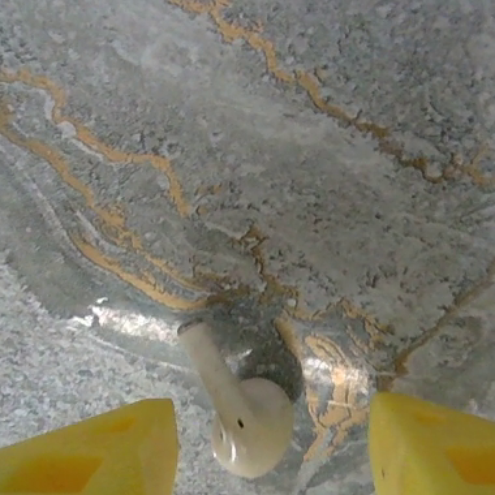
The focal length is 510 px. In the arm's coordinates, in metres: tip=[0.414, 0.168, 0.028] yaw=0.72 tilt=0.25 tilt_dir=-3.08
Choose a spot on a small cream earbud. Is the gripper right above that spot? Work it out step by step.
Small cream earbud: at (255, 414)
Spot straight below the gripper: (276, 411)
Offset right in the picture ≈ -0.003 m
Offset up in the picture ≈ 0.000 m
Picture right, in the arm's axes = (cos(yaw), sin(yaw)) = (cos(0.72), sin(0.72)) = (0.752, 0.659)
Picture up, in the arm's axes = (-sin(yaw), cos(yaw)) = (-0.659, 0.752)
Move = offset right · picture right + offset up · picture up = -0.003 · (0.752, 0.659) + 0.000 · (-0.659, 0.752) = (-0.002, -0.002) m
Goal = tip + move = (0.414, 0.168) + (-0.002, -0.002) = (0.412, 0.166) m
Length of the move = √((-0.002)² + (-0.002)²) = 0.003 m
Lined up (within 0.02 m)? 0.003 < 0.02, so yes
